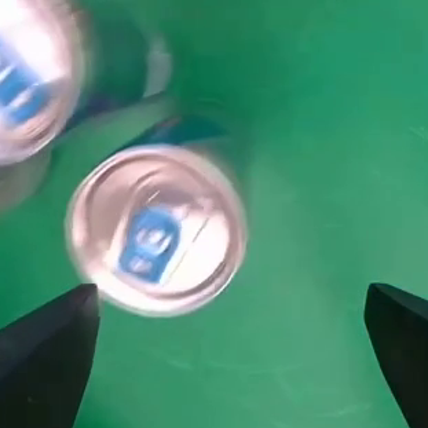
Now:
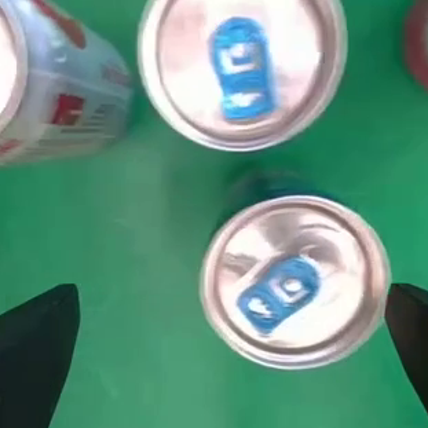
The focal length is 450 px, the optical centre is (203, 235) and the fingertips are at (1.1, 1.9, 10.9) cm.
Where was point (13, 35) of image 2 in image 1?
out of view
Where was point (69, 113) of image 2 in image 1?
out of view
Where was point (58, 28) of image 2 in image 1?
out of view
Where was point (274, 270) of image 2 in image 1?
[134, 228]
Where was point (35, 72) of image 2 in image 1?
out of view
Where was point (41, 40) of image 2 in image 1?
out of view
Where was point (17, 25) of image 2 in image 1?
out of view
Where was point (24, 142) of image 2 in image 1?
out of view
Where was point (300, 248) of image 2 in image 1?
[146, 200]
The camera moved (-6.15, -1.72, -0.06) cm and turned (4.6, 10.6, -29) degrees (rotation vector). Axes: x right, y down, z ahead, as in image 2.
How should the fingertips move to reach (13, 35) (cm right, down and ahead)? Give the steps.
In image 1: out of view, so can't triangulate
Depth ≈ 13.2 cm
Right of the camera = (x − centre x) × depth / focal length = (13 − 203) × 13.2 / 450 = -5.6 cm
Down from the camera = (y − centre y) × depth / focal length = (35 − 235) × 13.2 / 450 = -5.9 cm
From the fingertips = (right, down, depth) − fingertips = (-5.6, -5.9, 13.2) − (1.1, 1.9, 10.9) = (-6.7, -7.8, 2.3) cm
Is that point where the fingertips would close? no
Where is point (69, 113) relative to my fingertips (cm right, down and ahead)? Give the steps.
In image 1: out of view, so can't triangulate
Depth ≈ 15.9 cm
Right of the camera = (x − centre x) × depth / focal length = (69 − 203) × 15.9 / 450 = -4.7 cm
Down from the camera = (y − centre y) × depth / focal length = (113 − 235) × 15.9 / 450 = -4.3 cm
From the fingertips = (right, down, depth) − fingertips = (-4.7, -4.3, 15.9) − (1.1, 1.9, 10.9) = (-5.8, -6.2, 5.0) cm
Is that point where the fingertips would close? no
